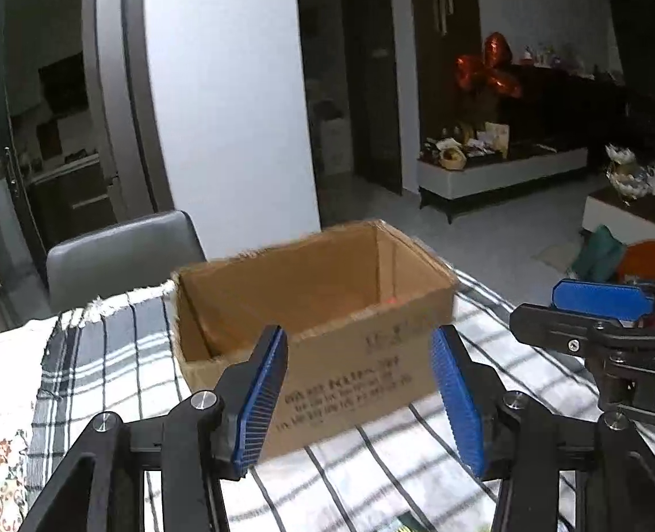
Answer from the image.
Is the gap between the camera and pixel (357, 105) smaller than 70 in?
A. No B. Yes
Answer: A. No
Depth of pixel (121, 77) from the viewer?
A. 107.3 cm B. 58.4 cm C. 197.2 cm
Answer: A. 107.3 cm
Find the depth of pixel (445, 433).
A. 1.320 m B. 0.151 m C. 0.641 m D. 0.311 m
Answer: D. 0.311 m
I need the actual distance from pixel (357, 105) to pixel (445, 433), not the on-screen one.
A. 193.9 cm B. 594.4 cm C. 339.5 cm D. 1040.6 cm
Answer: C. 339.5 cm
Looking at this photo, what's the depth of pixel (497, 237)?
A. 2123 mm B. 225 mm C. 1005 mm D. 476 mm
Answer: A. 2123 mm
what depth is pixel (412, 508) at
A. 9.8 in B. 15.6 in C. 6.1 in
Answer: A. 9.8 in
